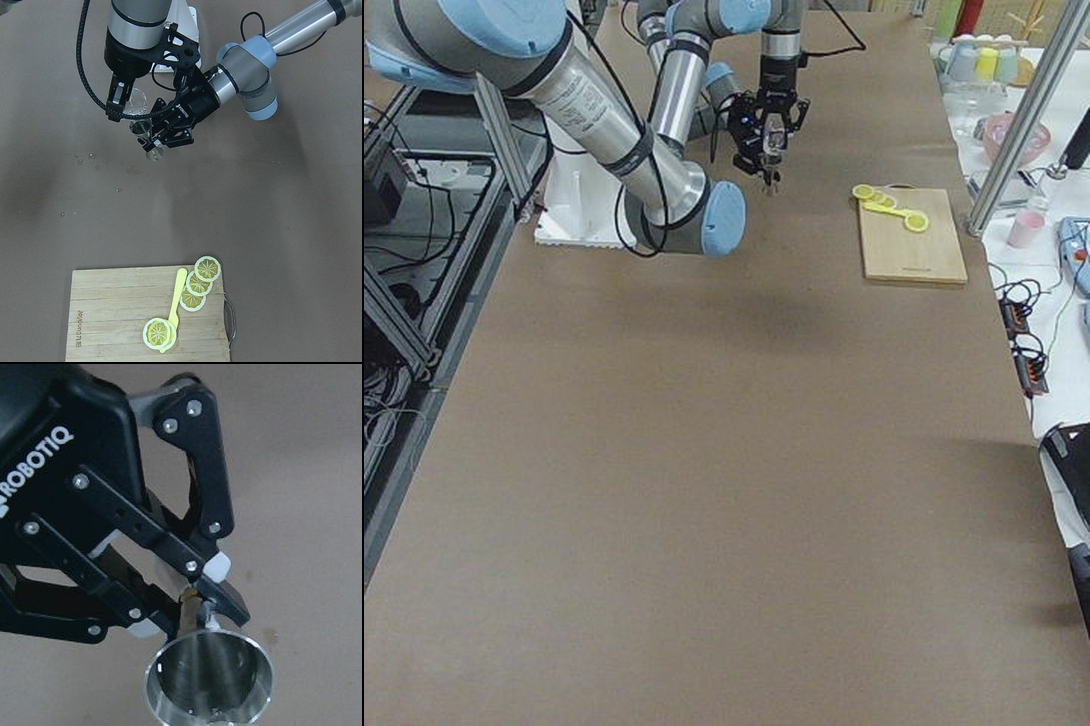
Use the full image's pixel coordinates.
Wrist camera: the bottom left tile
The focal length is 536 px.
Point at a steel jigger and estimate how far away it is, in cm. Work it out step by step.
Location: (208, 678)
Edges: (160, 649), (269, 701)
Size in pixels = sqrt((269 - 160)**2 + (701 - 649)**2) = 121 px
Physical size ~ 4.7 cm
Distance = focal length * physical size / size in pixels = 536 * 4.7 / 121 = 20.8 cm
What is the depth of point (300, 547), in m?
0.403
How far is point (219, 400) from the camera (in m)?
0.374
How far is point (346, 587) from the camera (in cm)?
41.2
